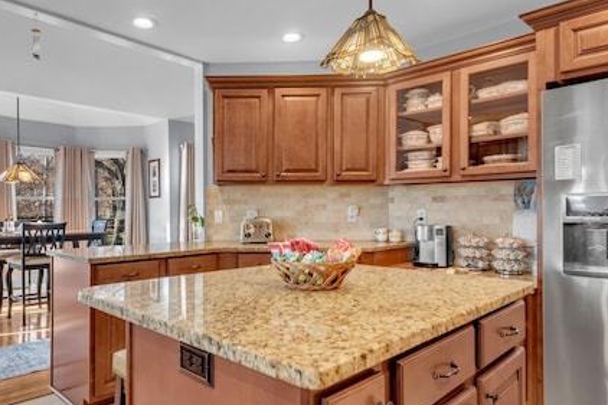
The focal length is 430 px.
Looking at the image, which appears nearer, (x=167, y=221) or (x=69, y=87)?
(x=69, y=87)

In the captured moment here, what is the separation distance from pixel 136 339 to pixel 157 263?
61.6 inches

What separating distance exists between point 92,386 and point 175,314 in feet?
6.01

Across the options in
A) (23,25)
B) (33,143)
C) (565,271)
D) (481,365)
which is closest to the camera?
(481,365)

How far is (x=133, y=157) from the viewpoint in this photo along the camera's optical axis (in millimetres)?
6659

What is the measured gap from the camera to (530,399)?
2.56 m

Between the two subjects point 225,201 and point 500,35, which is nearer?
point 500,35

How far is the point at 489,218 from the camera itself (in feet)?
10.6

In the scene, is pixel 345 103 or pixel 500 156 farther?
pixel 345 103

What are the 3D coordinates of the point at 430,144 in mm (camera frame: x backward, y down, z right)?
(-3281, -415, 894)

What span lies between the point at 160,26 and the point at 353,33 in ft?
6.52

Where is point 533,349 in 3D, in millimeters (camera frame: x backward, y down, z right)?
(-2507, 805, 1237)

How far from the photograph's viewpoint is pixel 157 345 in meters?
1.12

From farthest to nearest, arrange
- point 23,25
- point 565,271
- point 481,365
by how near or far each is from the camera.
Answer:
point 23,25
point 565,271
point 481,365

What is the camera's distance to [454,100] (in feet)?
10.2

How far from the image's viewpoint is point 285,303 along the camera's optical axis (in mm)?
1243

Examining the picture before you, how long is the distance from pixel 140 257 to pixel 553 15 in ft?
8.64

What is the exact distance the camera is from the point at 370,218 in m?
3.78

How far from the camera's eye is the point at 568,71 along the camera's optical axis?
2.39 meters

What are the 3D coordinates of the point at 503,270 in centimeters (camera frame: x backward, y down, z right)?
(-289, 43, 124)

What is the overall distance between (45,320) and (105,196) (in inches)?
111

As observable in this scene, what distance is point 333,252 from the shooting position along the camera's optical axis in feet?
4.70

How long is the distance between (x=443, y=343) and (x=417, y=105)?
2.50 m
